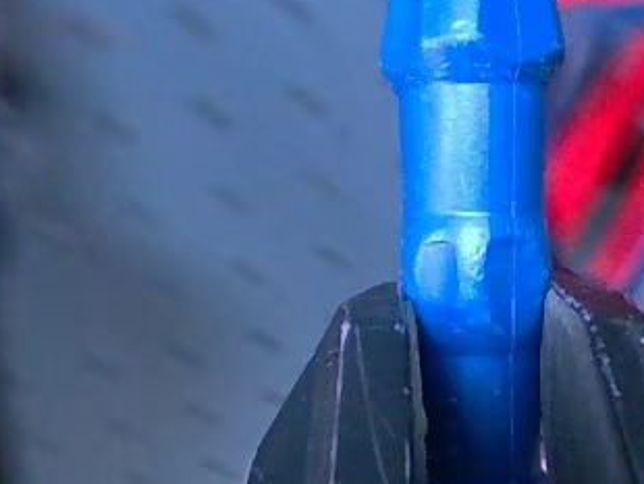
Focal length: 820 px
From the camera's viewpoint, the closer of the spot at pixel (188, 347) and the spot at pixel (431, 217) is the spot at pixel (431, 217).
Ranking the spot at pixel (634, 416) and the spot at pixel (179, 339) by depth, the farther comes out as the spot at pixel (179, 339).
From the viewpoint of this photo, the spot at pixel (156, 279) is 9.1 inches away.
